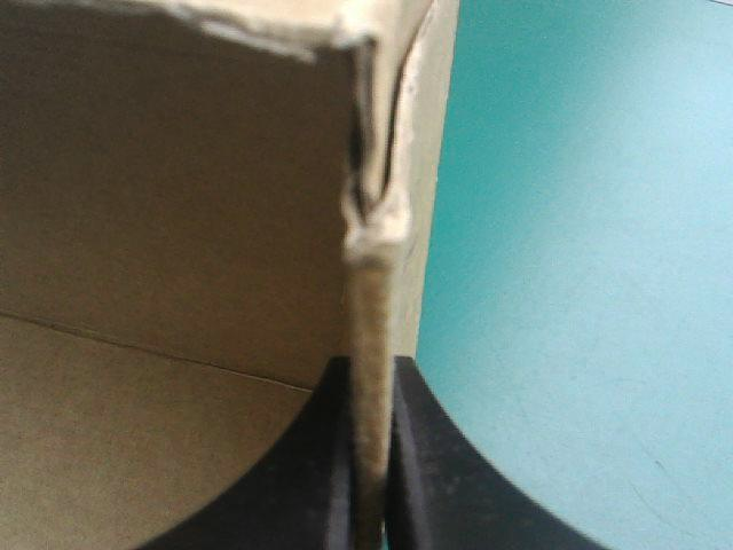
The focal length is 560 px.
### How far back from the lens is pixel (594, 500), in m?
Roughly 0.215 m.

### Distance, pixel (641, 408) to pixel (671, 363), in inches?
Close to 1.0 in.

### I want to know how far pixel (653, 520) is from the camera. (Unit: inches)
Depth: 8.3 in.

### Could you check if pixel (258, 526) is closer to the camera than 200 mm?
Yes

